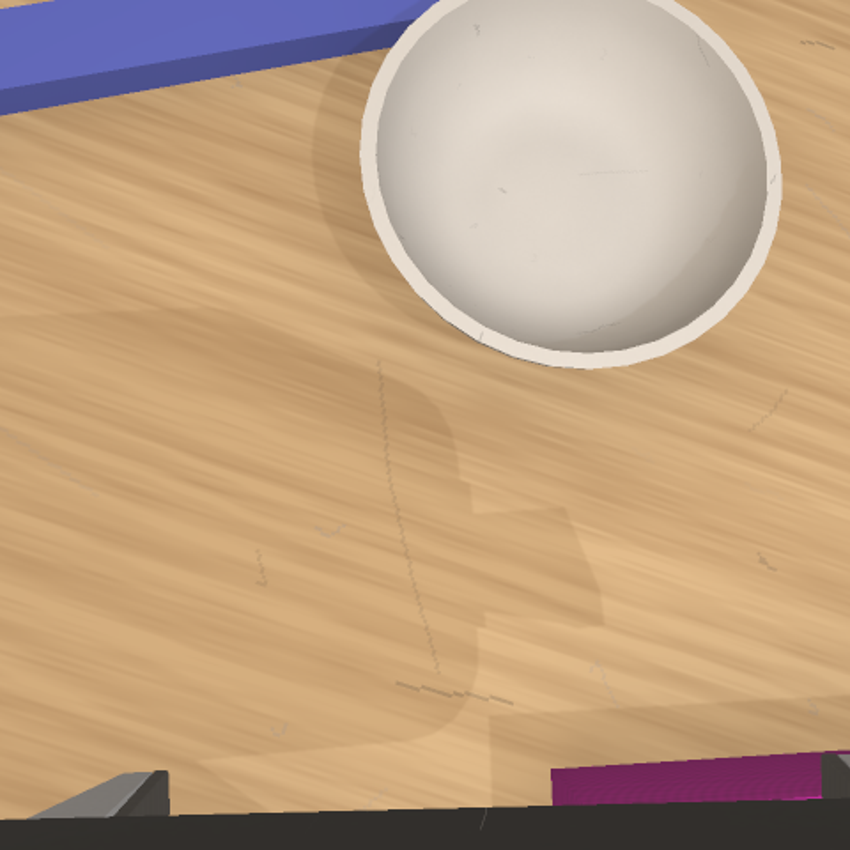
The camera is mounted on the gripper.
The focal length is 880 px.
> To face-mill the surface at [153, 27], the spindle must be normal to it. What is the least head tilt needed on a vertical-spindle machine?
0 deg
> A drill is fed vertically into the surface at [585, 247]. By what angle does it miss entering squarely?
0 deg
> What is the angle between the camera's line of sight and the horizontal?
79 deg
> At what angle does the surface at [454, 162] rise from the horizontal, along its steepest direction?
23 deg
